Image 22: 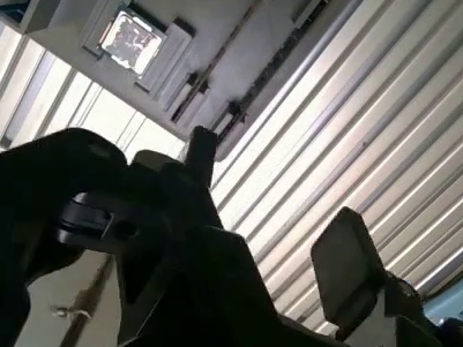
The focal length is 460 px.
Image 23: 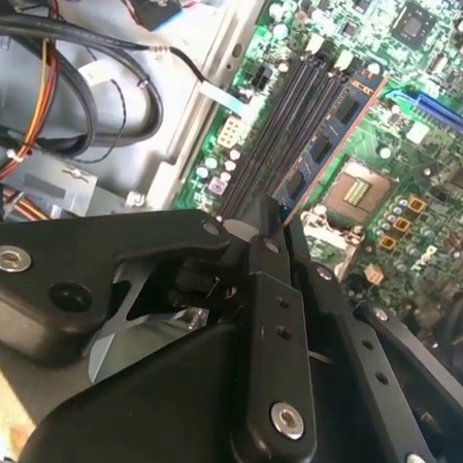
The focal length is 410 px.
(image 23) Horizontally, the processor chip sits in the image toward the right.
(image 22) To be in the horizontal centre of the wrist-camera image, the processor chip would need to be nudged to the right.
